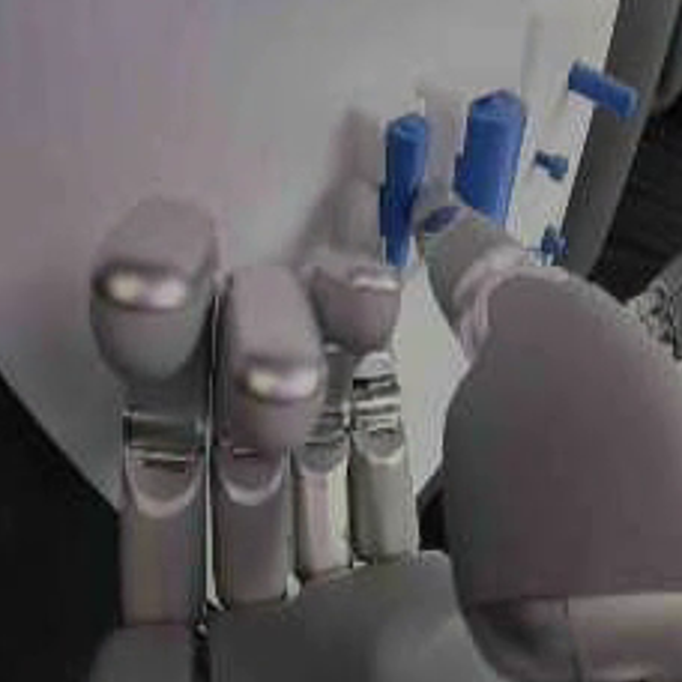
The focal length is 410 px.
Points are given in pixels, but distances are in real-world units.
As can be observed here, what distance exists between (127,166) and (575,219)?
1.542ft

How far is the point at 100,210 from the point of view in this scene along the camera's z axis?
8.8cm

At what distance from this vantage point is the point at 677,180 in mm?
1447

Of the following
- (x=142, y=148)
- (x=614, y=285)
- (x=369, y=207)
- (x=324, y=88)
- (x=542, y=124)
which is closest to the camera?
(x=142, y=148)

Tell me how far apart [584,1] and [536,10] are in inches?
2.80

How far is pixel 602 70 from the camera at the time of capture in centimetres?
26.6

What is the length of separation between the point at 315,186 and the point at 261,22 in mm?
48

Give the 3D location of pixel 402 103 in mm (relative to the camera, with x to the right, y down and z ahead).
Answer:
(21, -70, 137)

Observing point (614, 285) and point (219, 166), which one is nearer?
point (219, 166)

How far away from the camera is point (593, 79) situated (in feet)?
0.605

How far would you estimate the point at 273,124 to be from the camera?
0.358 ft

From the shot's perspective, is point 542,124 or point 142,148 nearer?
point 142,148

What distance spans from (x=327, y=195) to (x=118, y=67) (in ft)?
0.249

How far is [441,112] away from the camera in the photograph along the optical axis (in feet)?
0.503

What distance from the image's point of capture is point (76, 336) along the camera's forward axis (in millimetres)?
97

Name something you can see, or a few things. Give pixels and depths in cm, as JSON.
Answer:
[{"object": "blue cylinder", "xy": [492, 148], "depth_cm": 13.2}, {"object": "small blue peg", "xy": [405, 177], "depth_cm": 12.8}]

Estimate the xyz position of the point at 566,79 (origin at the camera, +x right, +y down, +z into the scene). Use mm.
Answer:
(146, -142, 217)

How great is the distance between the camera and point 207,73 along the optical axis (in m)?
0.090
